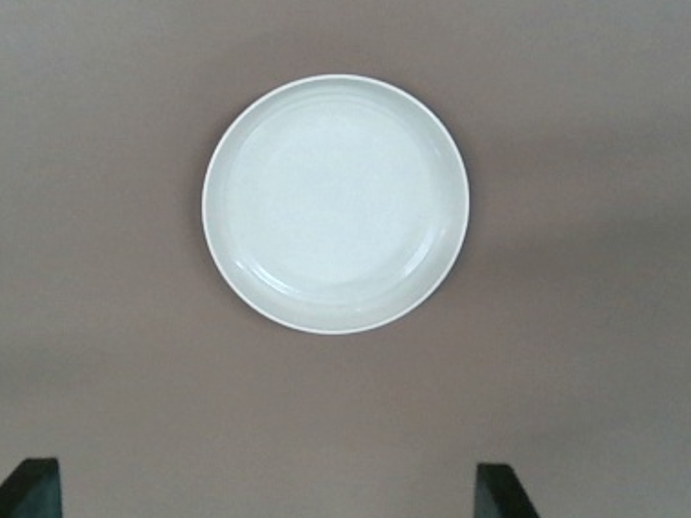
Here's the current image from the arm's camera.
Range to the surface at (44, 348) in centimetres? No need to be exact. -> 56 cm
How far is the empty beige plate located at (335, 204) from me, looking through this camera in centimetres? No need to be exact. -> 54 cm
Is the surface at (259, 498) more than 90 cm from where the picture was taken? -> no
Estimate the real-world distance between the surface at (155, 495) and the empty beige plate located at (335, 204). I need it in centimetres. No need to be exact. -> 30 cm
Tell me which of the surface at (64, 109) and the surface at (475, 404) sits nearer to the lens. -> the surface at (64, 109)
Work out how far the surface at (155, 495) is from the camera's viewpoint. I need it in centimetres. No need to be exact. -> 61 cm
Give me the depth of the surface at (477, 297). I need it in centimetres. No need to be exact. -> 58 cm
